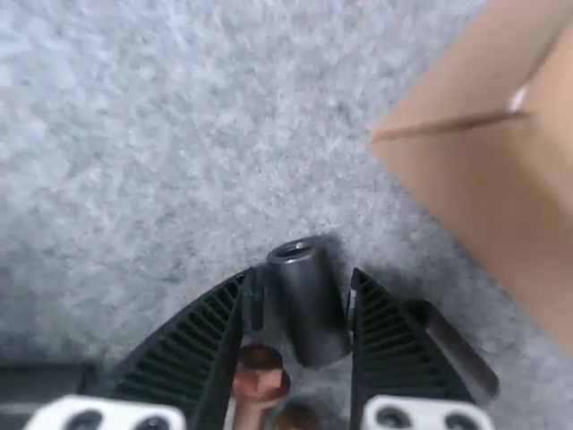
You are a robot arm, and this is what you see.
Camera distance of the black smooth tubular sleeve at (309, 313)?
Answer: 4in
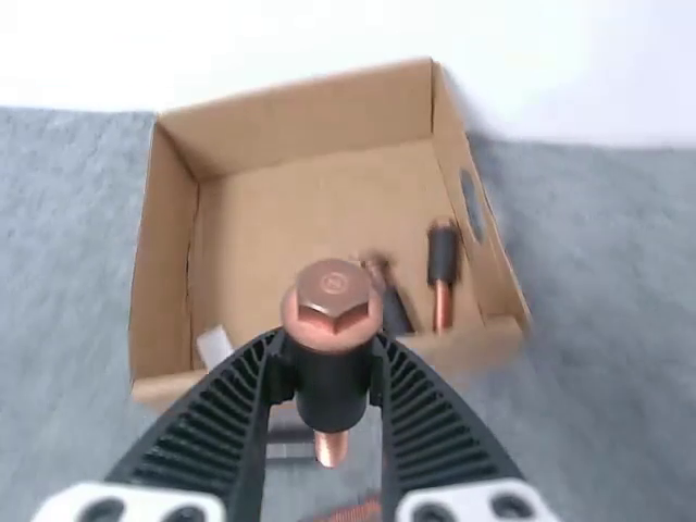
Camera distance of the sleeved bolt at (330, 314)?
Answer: 4in
